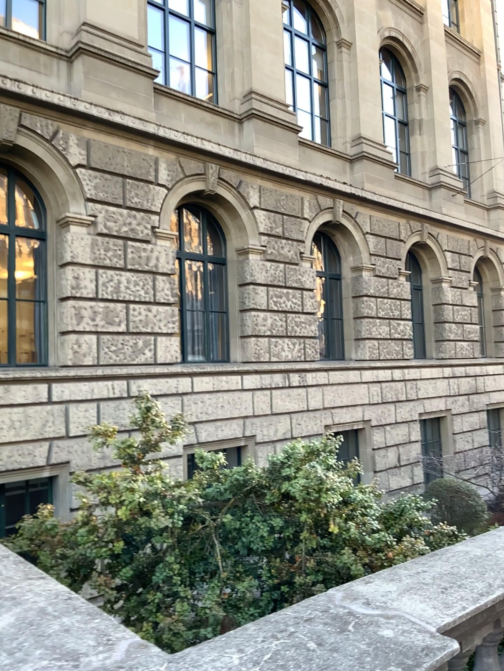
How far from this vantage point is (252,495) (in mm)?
3111

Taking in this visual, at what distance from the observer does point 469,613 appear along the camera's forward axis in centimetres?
147

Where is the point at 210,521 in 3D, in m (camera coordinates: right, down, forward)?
(-0.21, 0.99, 2.88)

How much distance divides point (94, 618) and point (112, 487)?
1217mm

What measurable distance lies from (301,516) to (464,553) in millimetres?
1031

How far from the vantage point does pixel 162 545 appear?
268cm

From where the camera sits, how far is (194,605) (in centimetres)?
257

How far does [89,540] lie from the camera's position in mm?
2758

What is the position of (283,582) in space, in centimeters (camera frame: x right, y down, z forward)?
(16, 128, 282)

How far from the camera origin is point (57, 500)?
11.2 feet

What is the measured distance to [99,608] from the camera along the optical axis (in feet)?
8.89

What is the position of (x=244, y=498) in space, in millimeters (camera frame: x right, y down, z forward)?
(-37, 934, 3076)

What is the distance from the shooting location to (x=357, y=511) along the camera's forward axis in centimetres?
289

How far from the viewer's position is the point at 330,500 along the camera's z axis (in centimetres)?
279
